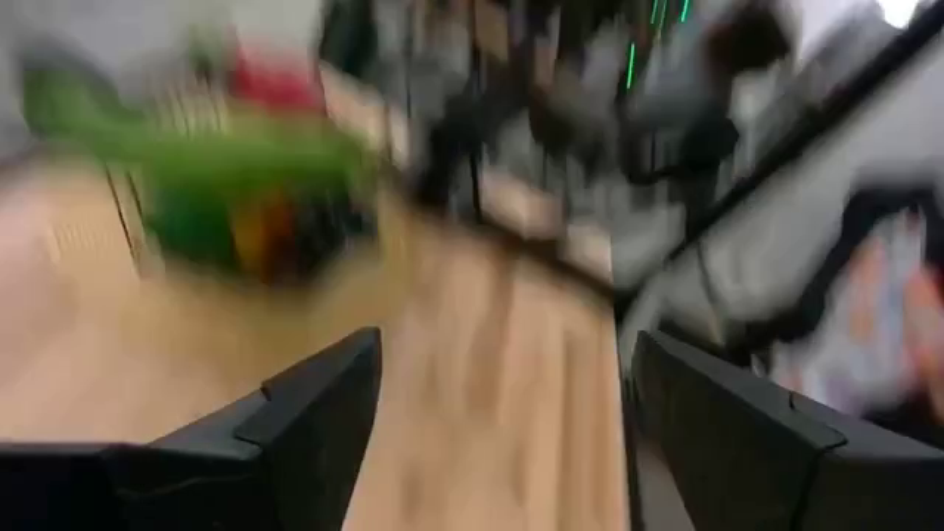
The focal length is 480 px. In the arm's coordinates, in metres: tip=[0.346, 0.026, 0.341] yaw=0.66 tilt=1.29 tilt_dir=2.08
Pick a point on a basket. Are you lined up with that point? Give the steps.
Basket: pixel (238, 199)
Where the gripper would land if lowered straight down: below the image
Gap right in the image ≈ -0.142 m
Gap up in the image ≈ 0.305 m
Image right, in the arm's axes = (cos(yaw), sin(yaw)) = (cos(0.66), sin(0.66)) = (0.790, 0.613)
Image up, in the arm's axes = (-sin(yaw), cos(yaw)) = (-0.613, 0.790)
Move = gap right × image right + gap up × image up = -0.142 × (0.790, 0.613) + 0.305 × (-0.613, 0.790) = (-0.299, 0.154) m
Goal = tip + move = (0.346, 0.026) + (-0.299, 0.154) = (0.047, 0.180) m
Distance to move = √((-0.299)² + 0.154²) = 0.336 m
Lined up (within 0.02 m)? 0.336 ≥ 0.02, so no
